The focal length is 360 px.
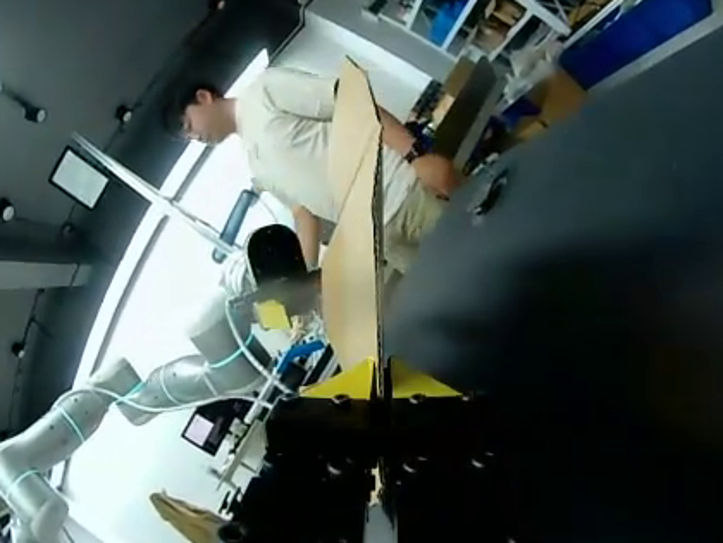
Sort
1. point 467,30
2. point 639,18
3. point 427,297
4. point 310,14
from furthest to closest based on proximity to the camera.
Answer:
point 310,14 > point 467,30 > point 639,18 > point 427,297

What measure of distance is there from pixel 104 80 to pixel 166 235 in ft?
5.36

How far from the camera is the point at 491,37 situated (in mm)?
2452

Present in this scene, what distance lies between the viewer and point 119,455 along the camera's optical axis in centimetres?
293.3

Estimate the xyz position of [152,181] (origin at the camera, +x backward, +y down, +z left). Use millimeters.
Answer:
(-3104, -829, 2098)

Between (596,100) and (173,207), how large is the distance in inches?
59.94

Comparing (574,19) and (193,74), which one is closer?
(574,19)

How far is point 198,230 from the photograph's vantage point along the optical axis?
142.2 centimetres

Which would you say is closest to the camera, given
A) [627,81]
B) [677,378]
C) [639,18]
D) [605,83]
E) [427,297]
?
[677,378]

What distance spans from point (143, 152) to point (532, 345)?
3.85 meters

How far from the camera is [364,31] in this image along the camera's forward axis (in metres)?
3.11

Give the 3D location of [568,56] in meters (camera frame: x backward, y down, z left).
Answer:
(-1.796, -1.396, -1.367)

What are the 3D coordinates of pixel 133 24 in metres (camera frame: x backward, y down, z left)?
(-2.101, -2.007, 2.017)

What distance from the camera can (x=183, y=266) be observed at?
3.27 metres

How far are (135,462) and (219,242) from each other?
10.723ft

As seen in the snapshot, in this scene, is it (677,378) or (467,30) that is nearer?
(677,378)

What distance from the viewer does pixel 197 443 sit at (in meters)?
2.82

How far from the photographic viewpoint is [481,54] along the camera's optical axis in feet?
8.91

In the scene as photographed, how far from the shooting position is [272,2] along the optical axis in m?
3.12

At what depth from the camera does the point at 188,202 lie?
3.22 metres

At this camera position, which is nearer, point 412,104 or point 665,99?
point 665,99

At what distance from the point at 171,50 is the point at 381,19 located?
220.2 centimetres

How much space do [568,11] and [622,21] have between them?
0.83 meters
